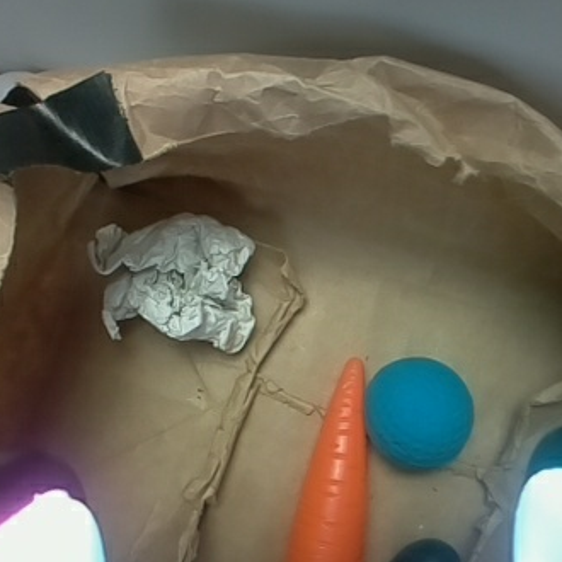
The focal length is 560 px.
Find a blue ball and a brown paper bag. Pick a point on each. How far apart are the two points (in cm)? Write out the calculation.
Blue ball: at (418, 399), depth ≈ 20.0 cm
Brown paper bag: at (441, 220), depth ≈ 21.9 cm
Gap in the image plane ≈ 6.8 cm
Depth gap = 21.9 - 20.0 = 1.9 cm
Distance = sqrt(gap in the image plane^2 + depth gap^2) = sqrt(6.8^2 + 1.9^2) = 7.1 cm
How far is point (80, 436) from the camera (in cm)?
23.0
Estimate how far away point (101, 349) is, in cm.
23.5
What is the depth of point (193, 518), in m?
0.21
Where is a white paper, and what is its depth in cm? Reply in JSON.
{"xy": [184, 263], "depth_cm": 20.5}
